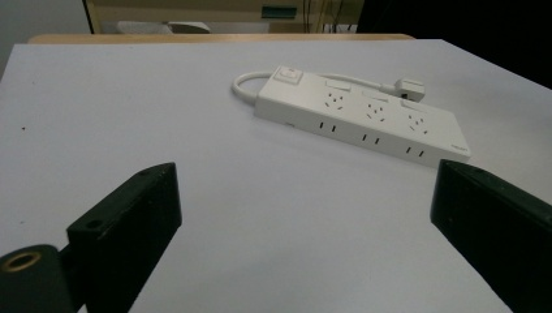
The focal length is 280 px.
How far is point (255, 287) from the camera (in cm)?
16.3
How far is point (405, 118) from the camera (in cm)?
29.5
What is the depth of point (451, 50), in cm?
61.3
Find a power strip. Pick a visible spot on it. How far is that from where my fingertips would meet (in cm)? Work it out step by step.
Where the fingertips would meet: pixel (300, 175), depth ≈ 11.4 cm
Power strip: pixel (341, 110), depth ≈ 28.6 cm
Forward = object depth - fingertip depth = 28.6 - 11.4 = 17.2 cm
Right of the fingertips ≈ 5.7 cm
Down from the fingertips ≈ -5.4 cm
Total distance = sqrt(forward^2 + right^2 + down^2) = sqrt(17.2^2 + 5.7^2 + (-5.4)^2) = 18.9 cm
